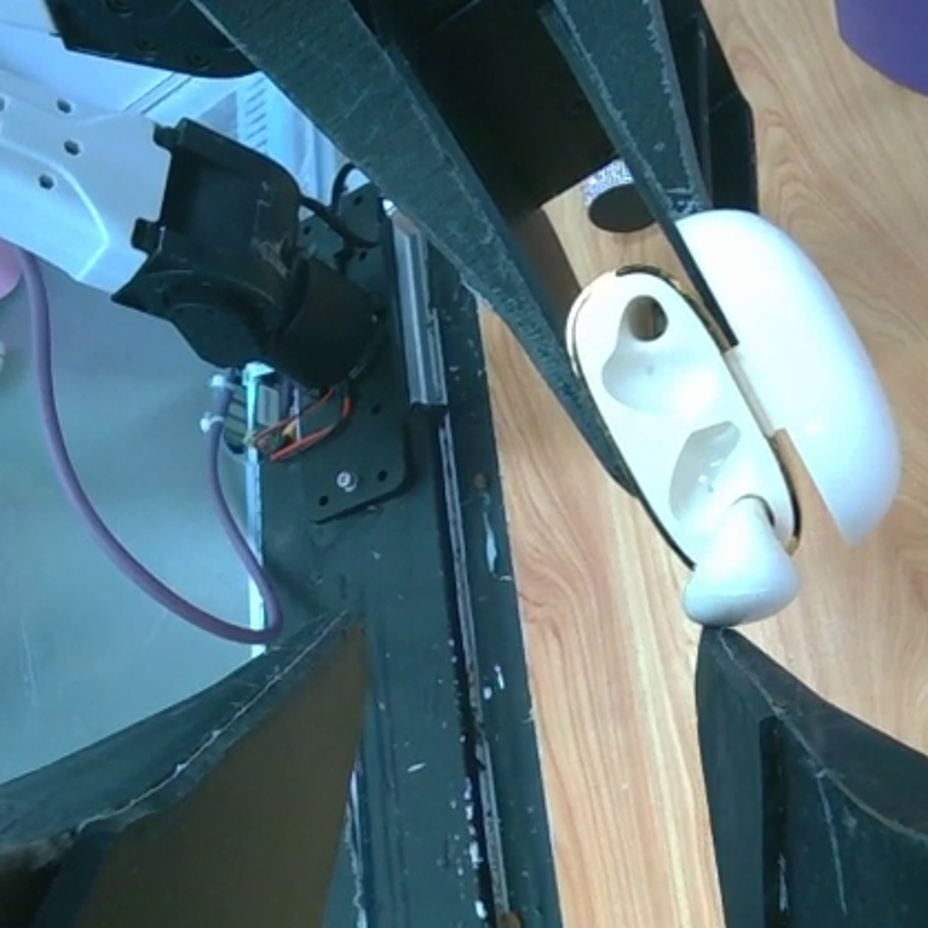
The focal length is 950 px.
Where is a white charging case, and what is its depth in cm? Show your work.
Pixel: (700, 404)
Opposite edges: (625, 462), (868, 355)
Apparent span = sqrt((868 - 625)^2 + (462 - 355)^2) = 266 px
True span: about 4.0 cm
Depth = focal length * true span / apparent span = 950 * 4.0 / 266 = 14.3 cm
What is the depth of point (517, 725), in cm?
43.6
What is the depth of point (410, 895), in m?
0.43
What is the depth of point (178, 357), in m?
0.62
